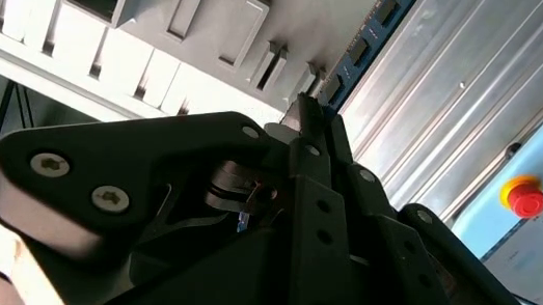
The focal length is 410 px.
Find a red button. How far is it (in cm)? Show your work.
Location: (527, 201)
Opposite edges: (527, 184), (527, 217)
Size in pixels = 217 − 184 = 33 px
Real size ≈ 2.9 cm
Depth = focal length × real size / size in pixels = 410 × 2.9 / 33 = 36.0 cm
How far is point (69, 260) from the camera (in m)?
0.074
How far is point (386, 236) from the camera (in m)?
0.098
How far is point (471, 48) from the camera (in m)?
0.334
